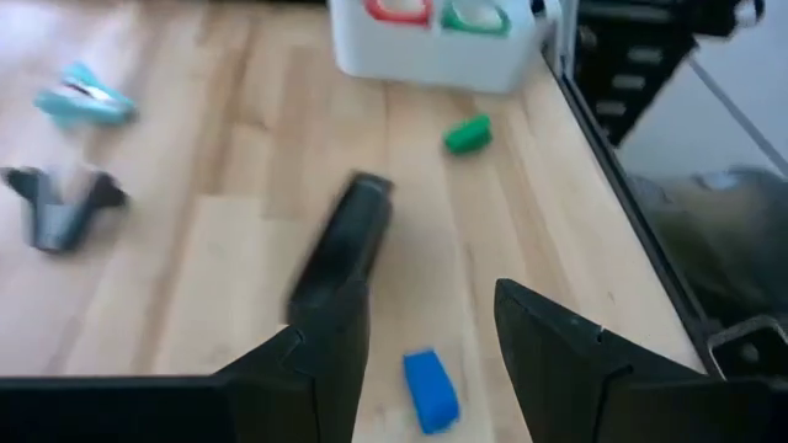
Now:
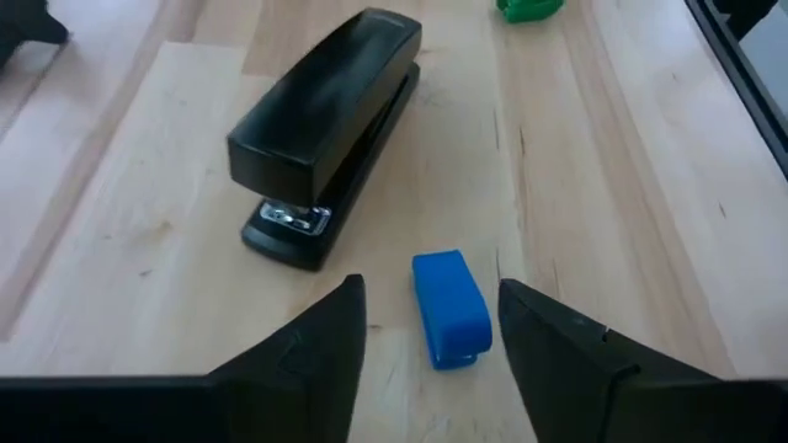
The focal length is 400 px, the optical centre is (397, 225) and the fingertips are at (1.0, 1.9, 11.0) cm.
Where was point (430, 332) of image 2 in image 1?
[419, 409]
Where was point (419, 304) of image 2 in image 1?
[410, 390]
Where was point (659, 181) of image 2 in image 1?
[568, 278]
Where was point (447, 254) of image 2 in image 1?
[426, 354]
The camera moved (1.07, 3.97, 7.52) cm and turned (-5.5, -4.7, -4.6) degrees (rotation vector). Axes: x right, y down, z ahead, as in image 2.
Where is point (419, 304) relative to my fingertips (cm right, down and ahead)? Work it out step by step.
Match in image 1: (410, 390)
Lens distortion: small
With the camera's turn undone = (410, 390) rotated by (5.5, 4.7, 4.6) degrees = (431, 349)
Shift in y = 349 - 304 = 45 px
Pixels from centre = 349 - 225 = 124 px
Depth = (focal length * move down - pixels from centre * move ahead) / shift = (400 * 3.97 - 124 * 7.52) / 45 = (1588 - 932.48) / 45 = 655.52 / 45 = 14.6 cm
Right of the camera = (x - centre x) * depth / focal length = (419 - 397) * 14.6 / 400 = 0.8 cm
Down from the camera = (y - centre y) * depth / focal length = (304 - 225) * 14.6 / 400 = 2.9 cm
From the fingertips = (right, down, depth) - fingertips = (0.8, 2.9, 14.6) - (1.0, 1.9, 11.0) = (-0.2, 1.0, 3.6) cm
If I closed now, would that point be between the fingertips? no
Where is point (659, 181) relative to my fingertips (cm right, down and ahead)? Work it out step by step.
Match in image 1: (568, 278)
Lens distortion: small
With the camera's turn undone = (568, 278) rotated by (5.5, 4.7, 4.6) degrees = (603, 256)
Shift in y = 256 - 181 = 75 px
Pixels from centre = 256 - 225 = 31 px
Depth = (focal length * move down - pixels from centre * move ahead) / shift = (400 * 3.97 - 31 * 7.52) / 75 = (1588 - 233.12) / 75 = 1354.88 / 75 = 18.1 cm
Right of the camera = (x - centre x) * depth / focal length = (659 - 397) * 18.1 / 400 = 11.9 cm
Down from the camera = (y - centre y) * depth / focal length = (181 - 225) * 18.1 / 400 = -2.0 cm
From the fingertips = (right, down, depth) - fingertips = (11.9, -2.0, 18.1) - (1.0, 1.9, 11.0) = (10.9, -3.9, 7.1) cm
If I closed now, would that point be between the fingertips? no
